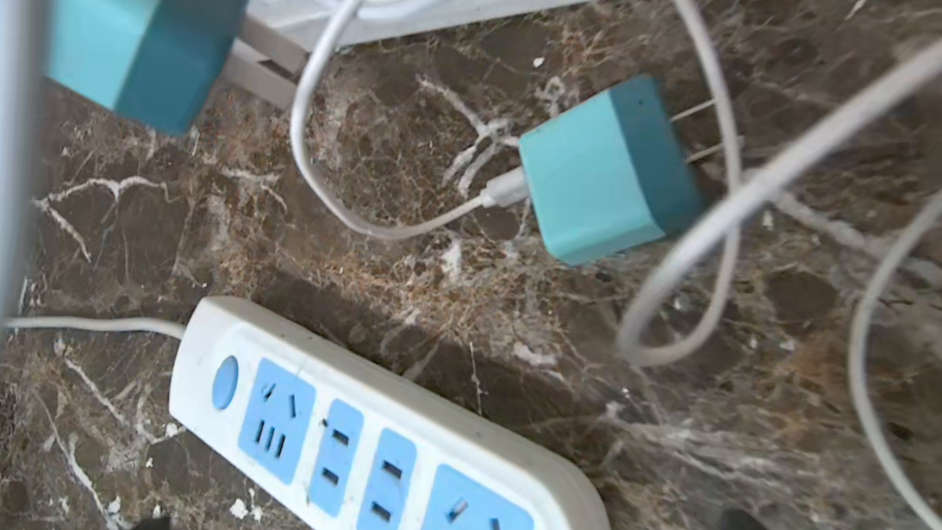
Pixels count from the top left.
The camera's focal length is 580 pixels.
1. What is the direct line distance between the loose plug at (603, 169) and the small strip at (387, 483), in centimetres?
~11.4cm
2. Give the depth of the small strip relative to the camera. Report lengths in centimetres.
~18.5cm
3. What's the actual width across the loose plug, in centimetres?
~4.2cm
